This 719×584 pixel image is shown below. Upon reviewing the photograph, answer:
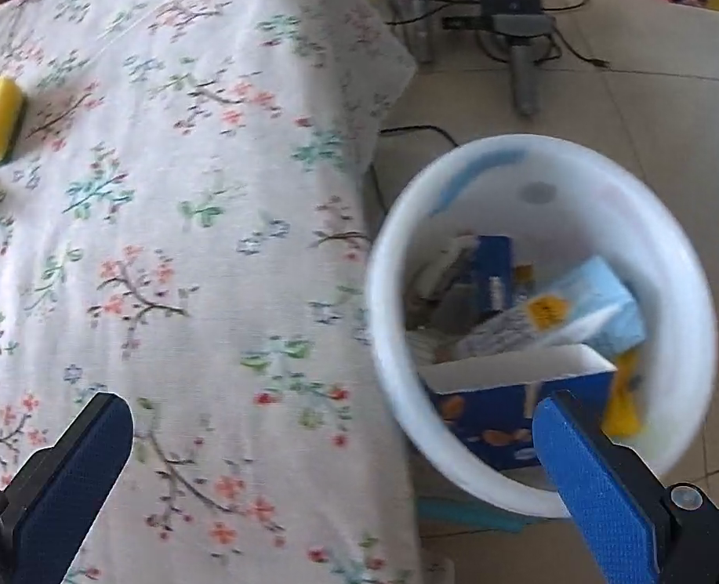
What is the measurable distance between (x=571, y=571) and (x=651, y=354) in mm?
326

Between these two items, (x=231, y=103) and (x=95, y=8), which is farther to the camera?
(x=95, y=8)

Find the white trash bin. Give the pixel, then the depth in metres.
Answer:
(677,257), 0.230 metres

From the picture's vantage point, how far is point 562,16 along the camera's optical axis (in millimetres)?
672

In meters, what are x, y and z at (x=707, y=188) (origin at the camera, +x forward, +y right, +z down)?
(0.556, 0.507, -0.138)

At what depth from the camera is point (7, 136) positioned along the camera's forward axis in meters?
0.241

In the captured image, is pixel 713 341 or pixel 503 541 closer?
pixel 713 341

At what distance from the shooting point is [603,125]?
59.7 cm

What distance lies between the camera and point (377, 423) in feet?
0.618

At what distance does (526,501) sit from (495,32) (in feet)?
1.846

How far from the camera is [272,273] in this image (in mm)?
209

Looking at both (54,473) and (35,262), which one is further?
(35,262)

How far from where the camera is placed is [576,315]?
9.72 inches

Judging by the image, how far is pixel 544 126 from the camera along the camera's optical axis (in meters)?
0.601

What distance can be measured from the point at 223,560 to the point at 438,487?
0.222 metres

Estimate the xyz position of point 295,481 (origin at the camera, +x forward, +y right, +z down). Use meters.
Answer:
(0.178, -0.024, 0.075)

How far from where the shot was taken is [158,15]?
277 mm

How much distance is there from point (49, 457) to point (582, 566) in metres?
0.539
